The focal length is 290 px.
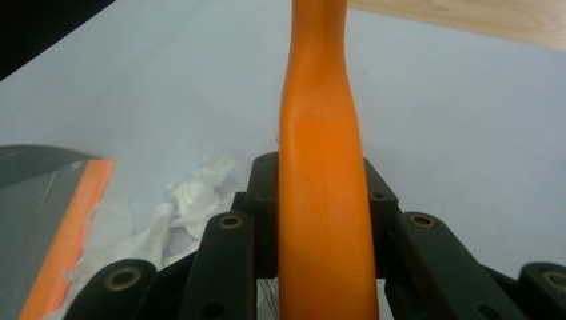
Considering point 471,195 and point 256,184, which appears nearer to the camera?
point 256,184

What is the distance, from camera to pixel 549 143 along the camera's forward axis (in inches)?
6.14

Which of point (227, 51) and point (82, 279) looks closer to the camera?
point (82, 279)

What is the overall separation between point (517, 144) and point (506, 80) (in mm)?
49

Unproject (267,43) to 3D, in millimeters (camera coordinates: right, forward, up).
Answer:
(-13, 250, 100)

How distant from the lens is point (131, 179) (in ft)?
0.663

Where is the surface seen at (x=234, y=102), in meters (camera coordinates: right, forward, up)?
(-0.037, 0.221, 0.044)

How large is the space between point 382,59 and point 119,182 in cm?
20.9

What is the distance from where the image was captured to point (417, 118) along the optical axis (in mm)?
182

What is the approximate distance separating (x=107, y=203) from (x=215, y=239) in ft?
0.543

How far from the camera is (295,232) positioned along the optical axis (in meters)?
0.070

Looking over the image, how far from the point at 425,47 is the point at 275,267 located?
20.3 cm

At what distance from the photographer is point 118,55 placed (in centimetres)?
28.8

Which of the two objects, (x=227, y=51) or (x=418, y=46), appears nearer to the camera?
(x=418, y=46)

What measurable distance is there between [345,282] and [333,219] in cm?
1.4

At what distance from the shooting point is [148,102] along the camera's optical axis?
0.242 meters

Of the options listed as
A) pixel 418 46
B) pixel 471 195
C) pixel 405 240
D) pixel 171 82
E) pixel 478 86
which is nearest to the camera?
pixel 405 240

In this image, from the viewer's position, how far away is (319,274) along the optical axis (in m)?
0.065

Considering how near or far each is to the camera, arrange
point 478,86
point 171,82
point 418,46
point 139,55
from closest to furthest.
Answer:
point 478,86, point 418,46, point 171,82, point 139,55

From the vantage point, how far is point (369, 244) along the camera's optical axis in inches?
2.76

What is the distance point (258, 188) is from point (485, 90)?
0.572 ft

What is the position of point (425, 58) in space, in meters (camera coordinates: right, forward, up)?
(0.101, 0.205, 0.072)

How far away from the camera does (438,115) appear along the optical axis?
17.9 cm
